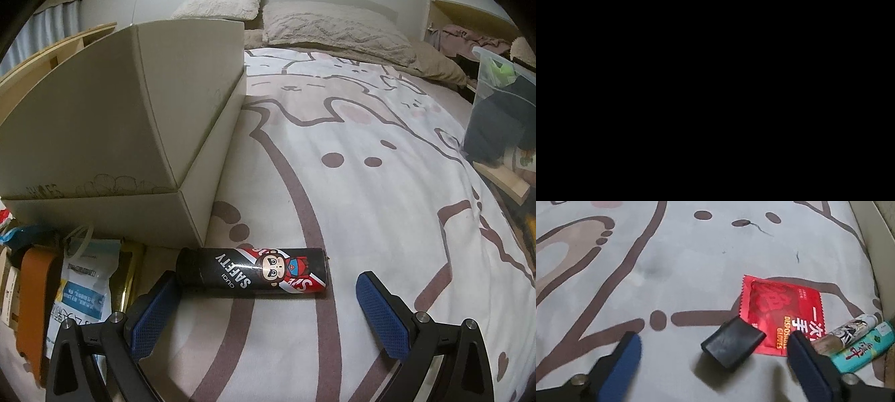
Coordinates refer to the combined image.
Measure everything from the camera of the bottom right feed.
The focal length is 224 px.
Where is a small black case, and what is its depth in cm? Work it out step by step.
Position in the image: (733, 345)
Endpoints: (719, 327), (748, 357)
Size in the image = sqrt((748 - 719)^2 + (357 - 327)^2) = 42 px
Actual size: about 2.3 cm
Depth = focal length * actual size / size in the image = 224 * 2.3 / 42 = 12.3 cm
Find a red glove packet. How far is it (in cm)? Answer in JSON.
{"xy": [776, 313], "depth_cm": 14.8}
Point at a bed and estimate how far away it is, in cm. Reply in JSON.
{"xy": [605, 251], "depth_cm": 18.5}
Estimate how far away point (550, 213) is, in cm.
22.8
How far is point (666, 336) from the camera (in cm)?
13.4
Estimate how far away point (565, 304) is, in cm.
14.1
